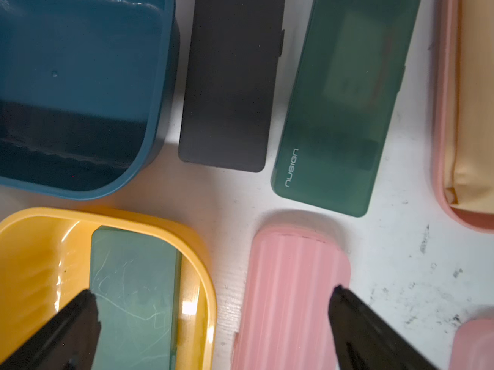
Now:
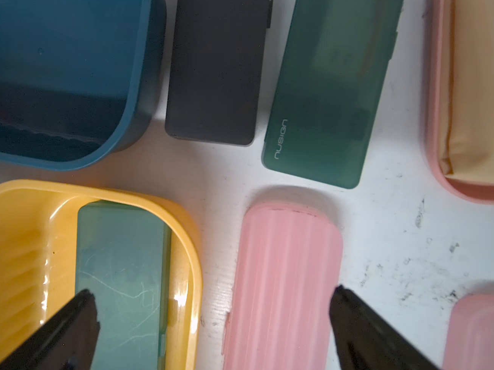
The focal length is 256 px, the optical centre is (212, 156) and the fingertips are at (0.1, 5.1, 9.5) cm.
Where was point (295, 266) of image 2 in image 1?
[304, 290]
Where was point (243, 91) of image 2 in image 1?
[256, 119]
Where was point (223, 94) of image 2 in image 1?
[236, 121]
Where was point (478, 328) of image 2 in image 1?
[482, 353]
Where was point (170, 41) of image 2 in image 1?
[184, 66]
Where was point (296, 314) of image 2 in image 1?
[305, 335]
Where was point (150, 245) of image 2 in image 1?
[161, 269]
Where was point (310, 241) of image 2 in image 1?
[319, 266]
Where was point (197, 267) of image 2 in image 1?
[211, 292]
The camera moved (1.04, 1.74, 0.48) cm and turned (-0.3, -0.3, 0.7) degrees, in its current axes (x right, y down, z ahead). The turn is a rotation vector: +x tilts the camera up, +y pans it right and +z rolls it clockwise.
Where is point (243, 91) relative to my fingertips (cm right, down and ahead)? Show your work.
Same point in image 1: (256, 119)
Lens distortion: small
Without the rotation = (256, 119) rotated by (0.3, 0.3, -0.7) degrees = (257, 117)
Shift in y = 117 − 91 = 26 px
Pixels from centre = 117 − 156 = -39 px
Depth = (focal length × move down − pixels from centre × move ahead) ÷ shift = (256 × 1.74 − (-39) × 0.48) ÷ 26 = (445.44 − (-18.72)) ÷ 26 = 464.16 ÷ 26 = 17.9 cm
Right of the camera ≈ 2.2 cm
Down from the camera ≈ -4.2 cm
From the fingertips = (right, down, depth) − fingertips = (2.2, -4.2, 17.9) − (0.1, 5.1, 9.5) = (2.1, -9.3, 8.4) cm
Between the fingers? no
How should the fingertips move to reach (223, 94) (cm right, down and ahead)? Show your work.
Same point in image 1: (236, 121)
Lens distortion: small
Without the rotation = (236, 121) rotated by (0.3, 0.3, -0.7) degrees = (237, 119)
Shift in y = 119 − 94 = 25 px
Pixels from centre = 119 − 156 = -37 px
Depth = (focal length × move down − pixels from centre × move ahead) ÷ shift = (256 × 1.74 − (-37) × 0.48) ÷ 25 = (445.44 − (-17.76)) ÷ 25 = 463.2 ÷ 25 = 18.5 cm
Right of the camera ≈ 0.8 cm
Down from the camera ≈ -4.2 cm
From the fingertips = (right, down, depth) − fingertips = (0.8, -4.2, 18.5) − (0.1, 5.1, 9.5) = (0.7, -9.3, 9.0) cm
Between the fingers? no
